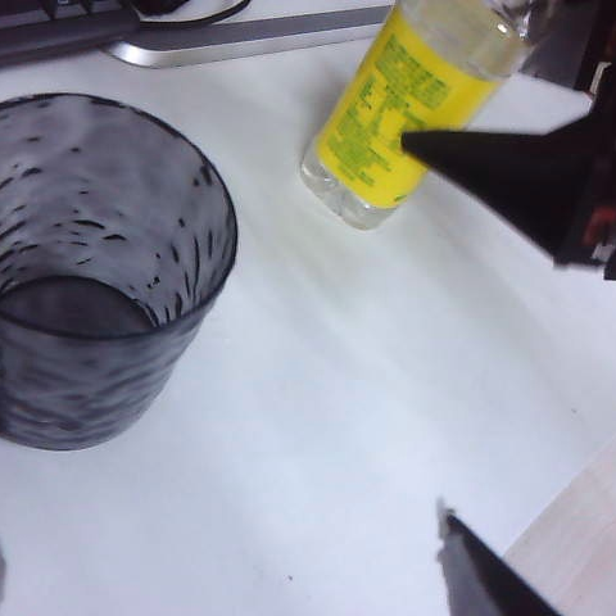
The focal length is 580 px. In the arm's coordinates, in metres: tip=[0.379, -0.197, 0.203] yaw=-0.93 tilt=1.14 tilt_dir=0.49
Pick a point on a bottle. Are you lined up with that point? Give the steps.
Bottle: at (398, 122)
Where the gripper would land if it went straight down: below the image
Error right in the image ≈ 0.078 m
Error up in the image ≈ 0.195 m
Image right, in the arm's axes = (cos(yaw), sin(yaw)) = (cos(-0.93), sin(-0.93)) = (0.598, -0.802)
Image up, in the arm's axes = (-sin(yaw), cos(yaw)) = (0.802, 0.598)
Move = error right × image right + error up × image up = 0.078 × (0.598, -0.802) + 0.195 × (0.802, 0.598) = (0.203, 0.054) m
Goal = tip + move = (0.379, -0.197) + (0.203, 0.054) = (0.582, -0.143) m
Length of the move = √(0.203² + 0.054²) = 0.210 m
Lined up (within 0.02 m)? 0.210 ≥ 0.02, so no
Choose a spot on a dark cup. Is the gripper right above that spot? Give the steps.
Dark cup: at (77, 270)
Where the gripper would land if it went straight down: below the image
Error right in the image ≈ -0.043 m
Error up in the image ≈ 0.125 m
Image right, in the arm's axes = (cos(yaw), sin(yaw)) = (cos(-0.93), sin(-0.93)) = (0.598, -0.802)
Image up, in the arm's axes = (-sin(yaw), cos(yaw)) = (0.802, 0.598)
Move = error right × image right + error up × image up = -0.043 × (0.598, -0.802) + 0.125 × (0.802, 0.598) = (0.075, 0.109) m
Goal = tip + move = (0.379, -0.197) + (0.075, 0.109) = (0.454, -0.088) m
Length of the move = √(0.075² + 0.109²) = 0.132 m
Lined up (within 0.02 m)? 0.132 ≥ 0.02, so no
